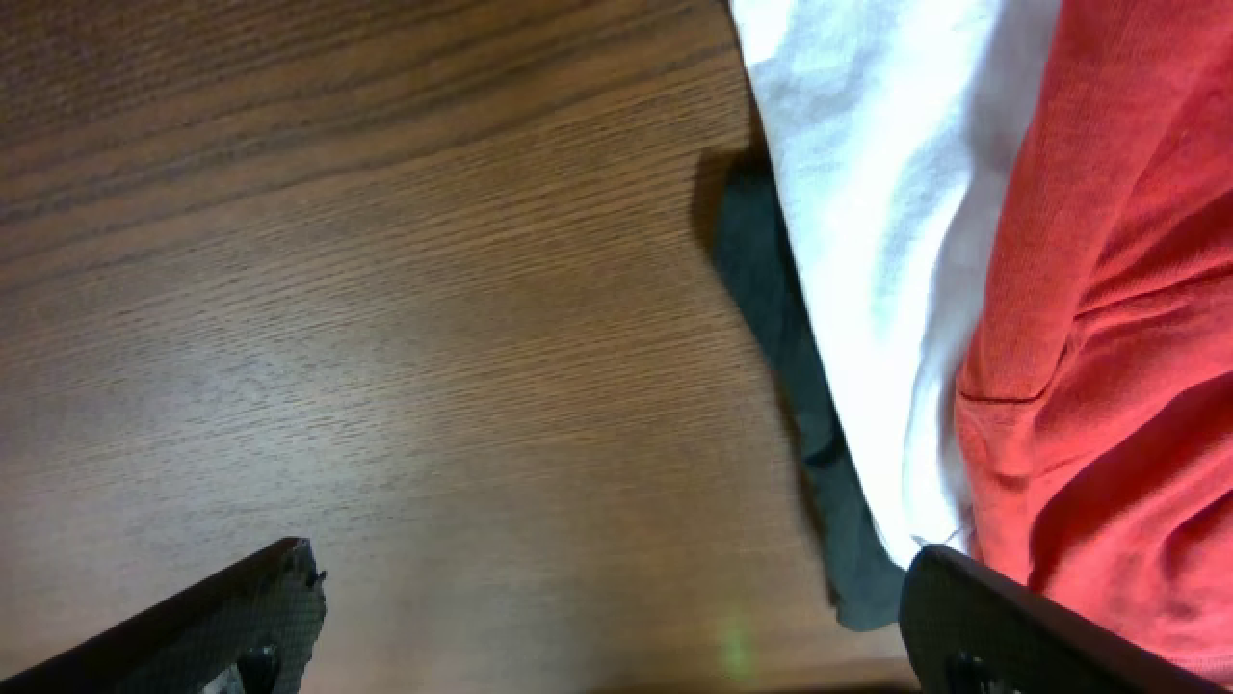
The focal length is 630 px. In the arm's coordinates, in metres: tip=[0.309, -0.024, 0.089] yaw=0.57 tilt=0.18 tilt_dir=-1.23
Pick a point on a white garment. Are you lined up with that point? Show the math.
White garment: pixel (896, 80)
Spot straight below the gripper: (627, 267)
Error right in the picture ≈ 0.060 m
Error up in the picture ≈ 0.052 m
Picture right, in the arm's axes = (cos(yaw), sin(yaw)) = (cos(0.57), sin(0.57)) = (0.842, 0.540)
Picture up, in the arm's axes = (-sin(yaw), cos(yaw)) = (-0.540, 0.842)
Move = error right × picture right + error up × picture up = 0.060 × (0.842, 0.540) + 0.052 × (-0.540, 0.842) = (0.022, 0.076) m
Target = tip + move = (0.309, -0.024) + (0.022, 0.076) = (0.331, 0.052) m
Distance to move = √(0.022² + 0.076²) = 0.079 m
Lined up (within 0.02 m)? 0.079 ≥ 0.02, so no
